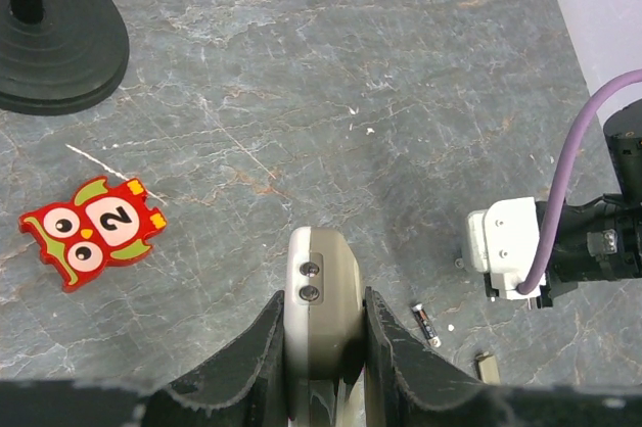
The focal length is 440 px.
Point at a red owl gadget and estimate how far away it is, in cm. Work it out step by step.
Location: (94, 230)
Edge pixels: (76, 191), (114, 266)
Size in pixels = sqrt((114 - 76)**2 + (266 - 191)**2) = 84 px
True size ~ 4.9 cm
Depth = focal length * true size / size in pixels = 440 * 4.9 / 84 = 25.7 cm
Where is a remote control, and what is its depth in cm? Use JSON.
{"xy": [328, 268], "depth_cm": 11.9}
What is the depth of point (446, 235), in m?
0.448
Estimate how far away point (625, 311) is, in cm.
60.8
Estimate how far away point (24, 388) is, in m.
0.034
